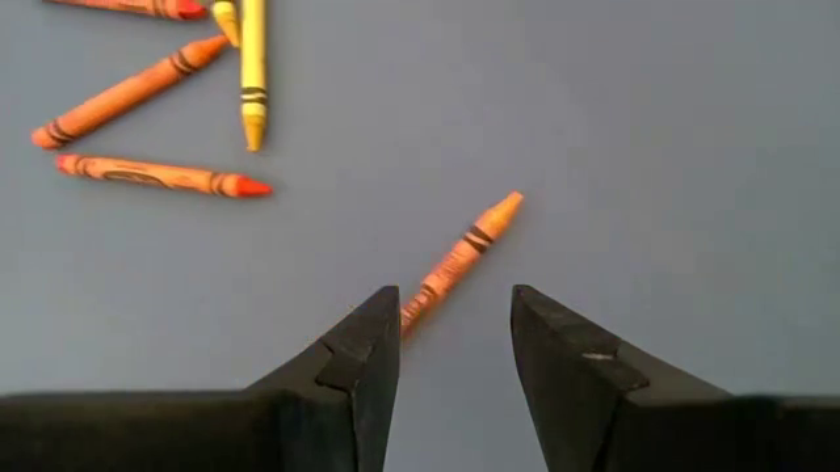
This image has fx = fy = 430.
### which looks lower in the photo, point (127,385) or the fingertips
point (127,385)

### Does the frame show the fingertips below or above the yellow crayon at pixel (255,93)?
below

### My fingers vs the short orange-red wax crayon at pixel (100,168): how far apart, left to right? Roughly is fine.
left 14 cm

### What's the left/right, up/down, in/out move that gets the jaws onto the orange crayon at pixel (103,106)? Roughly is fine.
left 14 cm / up 4 cm / forward 8 cm

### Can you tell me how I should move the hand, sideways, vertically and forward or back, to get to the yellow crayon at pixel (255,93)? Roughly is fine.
left 7 cm / up 5 cm / forward 8 cm

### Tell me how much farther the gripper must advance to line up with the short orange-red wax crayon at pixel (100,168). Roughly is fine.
approx. 7 cm

